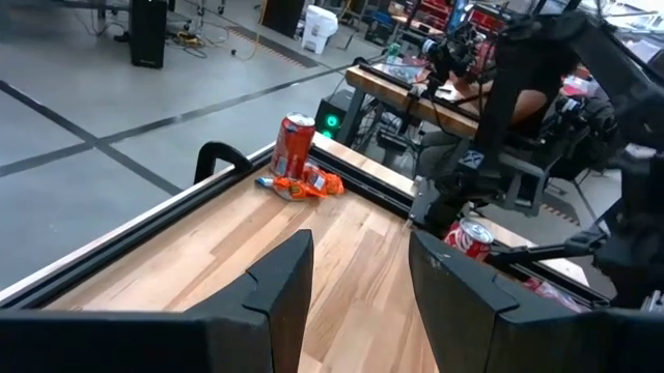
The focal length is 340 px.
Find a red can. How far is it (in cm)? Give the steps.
Pixel: (298, 128)
Edges: (277, 141), (308, 149)
Size in pixels = √((308 - 277)² + (149 - 141)²) = 32 px
Actual size ≈ 6.0 cm
Distance = focal length × actual size / size in pixels = 340 × 6.0 / 32 = 63.8 cm
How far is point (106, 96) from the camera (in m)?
2.342
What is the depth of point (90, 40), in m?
2.986
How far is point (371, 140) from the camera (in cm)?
281.2
